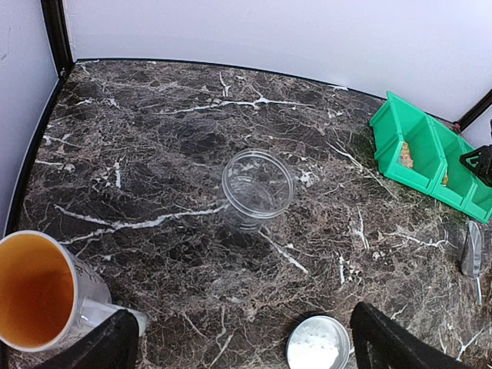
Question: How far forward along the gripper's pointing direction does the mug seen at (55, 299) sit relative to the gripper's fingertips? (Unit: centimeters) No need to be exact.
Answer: Around 9 centimeters.

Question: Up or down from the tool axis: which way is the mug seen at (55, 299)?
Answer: Down.

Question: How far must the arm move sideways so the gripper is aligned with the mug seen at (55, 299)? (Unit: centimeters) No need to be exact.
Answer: Left 20 centimeters.

